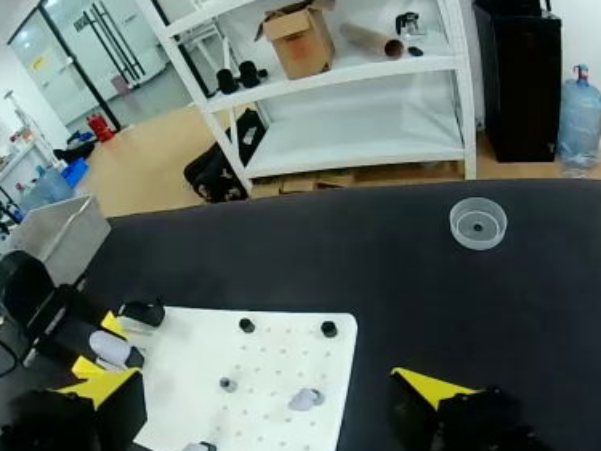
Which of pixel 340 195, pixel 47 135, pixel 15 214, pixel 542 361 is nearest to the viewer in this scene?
pixel 542 361

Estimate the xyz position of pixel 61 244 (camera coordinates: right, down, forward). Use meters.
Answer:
(-0.389, 0.023, 0.455)

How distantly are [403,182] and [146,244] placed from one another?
49.90 inches

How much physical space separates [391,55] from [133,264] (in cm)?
116.9

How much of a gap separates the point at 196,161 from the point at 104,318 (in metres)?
1.84

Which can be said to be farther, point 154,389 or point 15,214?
point 15,214

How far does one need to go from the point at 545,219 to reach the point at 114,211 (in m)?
2.58

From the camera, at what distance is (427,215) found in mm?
347

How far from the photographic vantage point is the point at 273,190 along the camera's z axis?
1.71m

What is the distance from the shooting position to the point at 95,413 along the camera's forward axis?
0.06m

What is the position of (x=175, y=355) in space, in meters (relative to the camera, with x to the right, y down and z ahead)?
(-0.126, 0.131, 0.310)

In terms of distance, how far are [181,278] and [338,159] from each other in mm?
1250

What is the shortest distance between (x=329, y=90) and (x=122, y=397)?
1936 millimetres

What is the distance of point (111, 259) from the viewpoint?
49.2cm

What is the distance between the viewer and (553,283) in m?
0.24

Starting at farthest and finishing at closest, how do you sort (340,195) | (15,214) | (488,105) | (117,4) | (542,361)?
1. (117,4)
2. (15,214)
3. (488,105)
4. (340,195)
5. (542,361)

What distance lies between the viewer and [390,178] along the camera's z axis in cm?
155.3

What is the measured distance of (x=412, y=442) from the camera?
81mm

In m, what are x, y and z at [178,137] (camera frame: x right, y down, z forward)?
(-1.086, -0.819, 2.869)

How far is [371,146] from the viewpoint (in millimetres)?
1539

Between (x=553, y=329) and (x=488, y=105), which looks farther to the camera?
(x=488, y=105)

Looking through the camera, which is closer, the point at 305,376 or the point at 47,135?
the point at 305,376

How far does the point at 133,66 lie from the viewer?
3.20 meters
